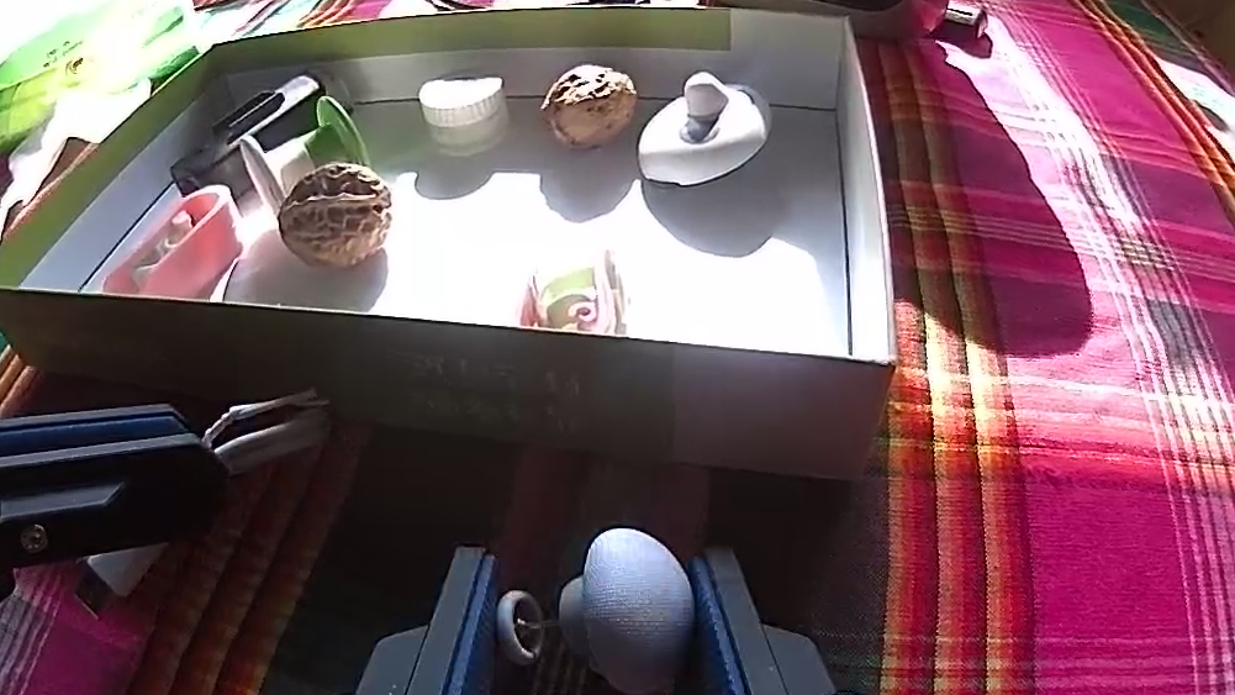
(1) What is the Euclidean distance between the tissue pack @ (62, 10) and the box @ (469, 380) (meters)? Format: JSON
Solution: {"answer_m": 0.372}
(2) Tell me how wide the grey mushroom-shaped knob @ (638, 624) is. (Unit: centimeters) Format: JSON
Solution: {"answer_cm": 1.9}
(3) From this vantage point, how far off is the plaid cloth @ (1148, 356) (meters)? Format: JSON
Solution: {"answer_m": 0.156}
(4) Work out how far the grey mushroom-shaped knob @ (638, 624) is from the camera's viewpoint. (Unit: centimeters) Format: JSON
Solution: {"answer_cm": 10.3}
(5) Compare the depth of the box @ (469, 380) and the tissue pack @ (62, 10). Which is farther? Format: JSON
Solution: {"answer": "tissue pack"}
